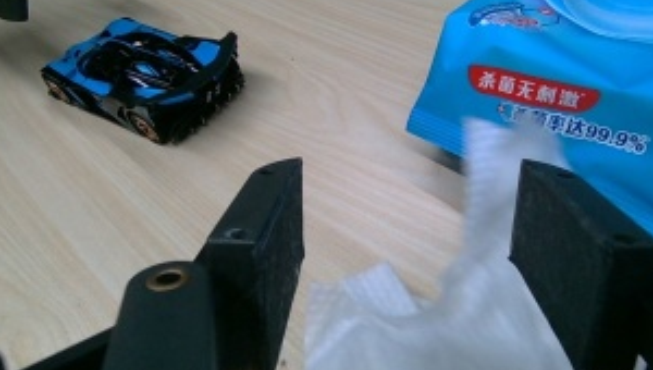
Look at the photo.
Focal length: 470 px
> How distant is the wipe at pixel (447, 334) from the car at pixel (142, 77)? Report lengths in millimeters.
205 mm.
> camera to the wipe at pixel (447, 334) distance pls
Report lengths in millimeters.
160 mm.
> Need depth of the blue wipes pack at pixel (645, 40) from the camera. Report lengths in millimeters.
156 mm.
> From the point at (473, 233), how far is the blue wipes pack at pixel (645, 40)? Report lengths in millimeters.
93 mm.
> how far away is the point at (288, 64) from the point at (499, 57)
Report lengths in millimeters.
152 mm.
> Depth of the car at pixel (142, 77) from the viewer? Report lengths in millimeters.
262 mm.
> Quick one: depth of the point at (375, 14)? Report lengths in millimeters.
309 mm.
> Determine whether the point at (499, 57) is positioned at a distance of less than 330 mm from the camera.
Yes.
